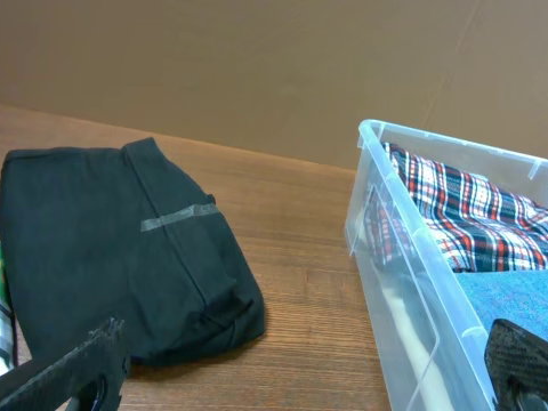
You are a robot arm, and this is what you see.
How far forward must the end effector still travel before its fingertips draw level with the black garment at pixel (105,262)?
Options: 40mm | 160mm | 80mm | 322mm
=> 160mm
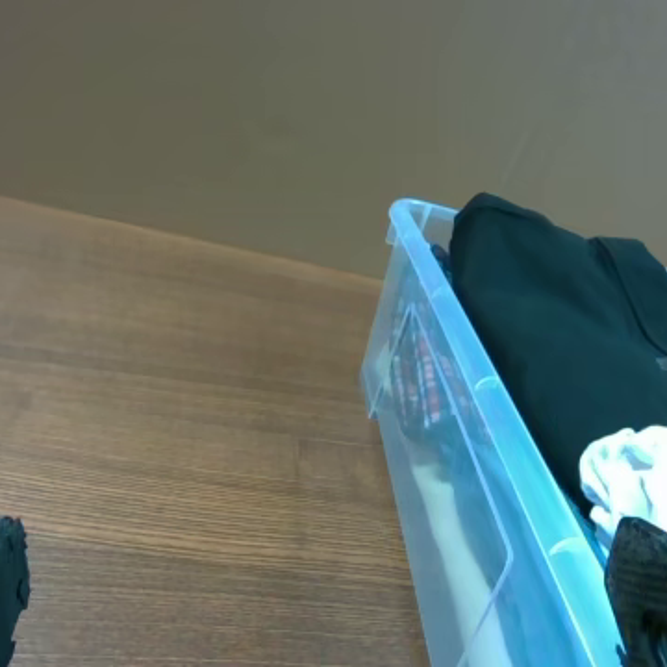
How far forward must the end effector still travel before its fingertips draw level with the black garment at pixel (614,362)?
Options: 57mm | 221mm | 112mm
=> 221mm
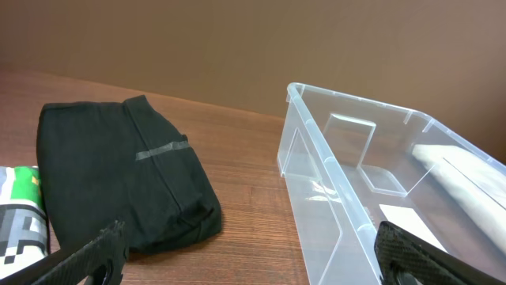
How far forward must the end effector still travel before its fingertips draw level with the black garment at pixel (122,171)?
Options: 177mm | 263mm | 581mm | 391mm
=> 177mm
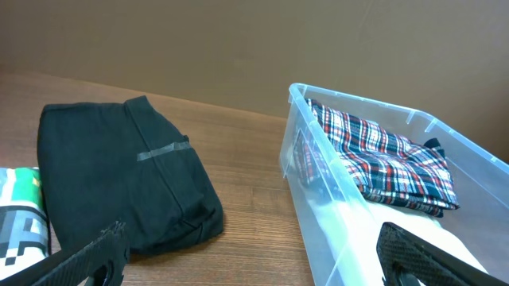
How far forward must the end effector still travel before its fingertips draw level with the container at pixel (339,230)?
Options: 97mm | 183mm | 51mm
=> 97mm
